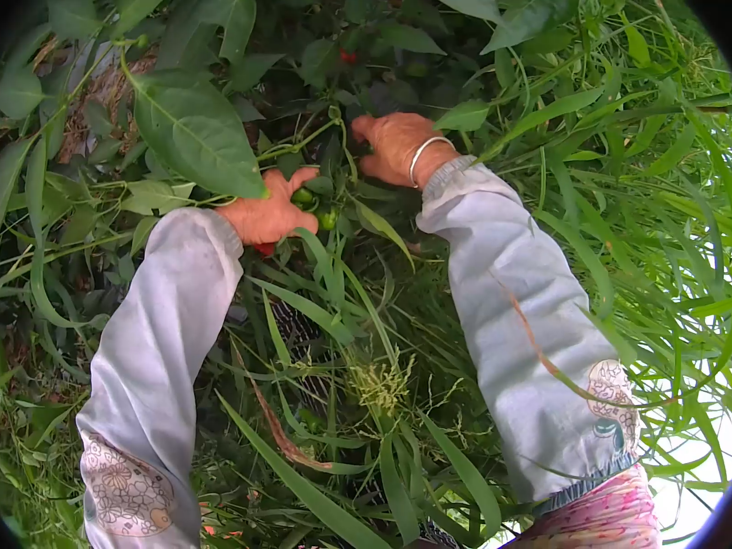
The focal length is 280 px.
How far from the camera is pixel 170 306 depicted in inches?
6.34

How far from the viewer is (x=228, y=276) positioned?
19.5cm

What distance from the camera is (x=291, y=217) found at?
246mm

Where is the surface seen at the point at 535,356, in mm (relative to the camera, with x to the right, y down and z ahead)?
(114, 55, 158)

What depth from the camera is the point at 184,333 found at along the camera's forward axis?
17.6cm

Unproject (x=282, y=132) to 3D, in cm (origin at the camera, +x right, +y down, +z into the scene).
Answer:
(-12.0, -20.7, 35.7)

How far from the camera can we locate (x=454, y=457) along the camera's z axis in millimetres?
125

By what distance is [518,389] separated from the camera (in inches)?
6.10

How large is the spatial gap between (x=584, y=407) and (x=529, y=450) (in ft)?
0.156

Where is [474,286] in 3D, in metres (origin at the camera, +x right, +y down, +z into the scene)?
(0.092, 0.010, 0.227)

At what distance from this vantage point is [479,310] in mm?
229

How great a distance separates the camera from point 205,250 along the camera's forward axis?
0.192 metres

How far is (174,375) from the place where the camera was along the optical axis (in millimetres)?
154
